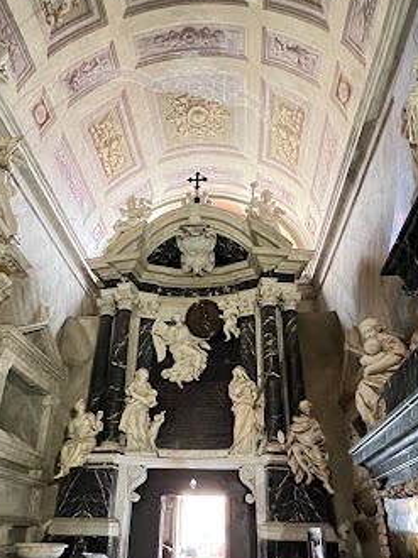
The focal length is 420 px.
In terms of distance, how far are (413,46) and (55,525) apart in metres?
7.52

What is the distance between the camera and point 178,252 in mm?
9307

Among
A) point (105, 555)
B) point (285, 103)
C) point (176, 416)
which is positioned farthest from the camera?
point (285, 103)

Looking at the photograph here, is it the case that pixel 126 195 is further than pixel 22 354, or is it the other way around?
pixel 126 195

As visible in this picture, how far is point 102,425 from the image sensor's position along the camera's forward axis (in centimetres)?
663

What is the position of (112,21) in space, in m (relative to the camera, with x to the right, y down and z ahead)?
(-1.58, -4.02, 7.45)

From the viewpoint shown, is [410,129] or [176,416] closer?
[410,129]

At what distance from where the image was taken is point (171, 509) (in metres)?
8.18

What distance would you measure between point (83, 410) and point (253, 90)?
21.9 feet

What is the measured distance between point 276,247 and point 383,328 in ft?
15.7

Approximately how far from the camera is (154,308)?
27.6 feet

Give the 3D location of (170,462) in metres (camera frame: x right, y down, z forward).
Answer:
(-0.63, 3.01, 6.43)

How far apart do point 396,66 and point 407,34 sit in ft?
1.14

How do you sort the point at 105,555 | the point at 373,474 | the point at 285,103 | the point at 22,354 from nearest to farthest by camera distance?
1. the point at 373,474
2. the point at 105,555
3. the point at 22,354
4. the point at 285,103

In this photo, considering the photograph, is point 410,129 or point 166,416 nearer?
point 410,129

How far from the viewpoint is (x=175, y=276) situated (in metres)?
8.79

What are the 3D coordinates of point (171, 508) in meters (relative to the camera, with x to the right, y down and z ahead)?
(-0.78, 4.84, 8.18)

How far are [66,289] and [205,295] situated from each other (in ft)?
8.98

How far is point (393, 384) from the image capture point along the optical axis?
3026mm

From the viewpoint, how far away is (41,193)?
739cm

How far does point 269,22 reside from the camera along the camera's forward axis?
7.47 meters

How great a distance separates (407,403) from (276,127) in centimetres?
752

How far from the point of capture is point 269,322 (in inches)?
306
